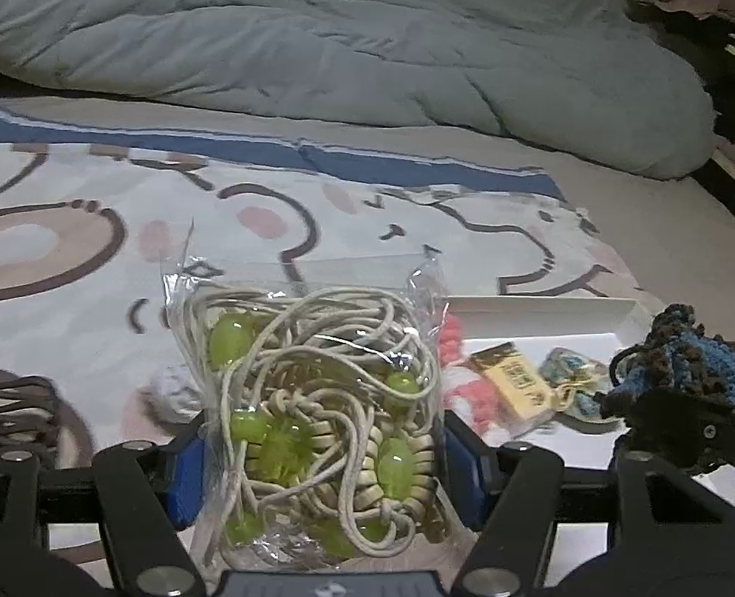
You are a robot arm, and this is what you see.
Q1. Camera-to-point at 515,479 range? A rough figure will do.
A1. ~4 in

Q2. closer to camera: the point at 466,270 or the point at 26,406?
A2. the point at 26,406

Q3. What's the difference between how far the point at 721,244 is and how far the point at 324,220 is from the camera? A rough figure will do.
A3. ~16 in

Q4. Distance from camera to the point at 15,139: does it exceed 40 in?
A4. no

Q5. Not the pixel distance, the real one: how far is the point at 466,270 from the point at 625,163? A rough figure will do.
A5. ~27 in

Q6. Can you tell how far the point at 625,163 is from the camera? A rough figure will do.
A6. ~40 in

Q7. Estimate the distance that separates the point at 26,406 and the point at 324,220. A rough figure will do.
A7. ~13 in

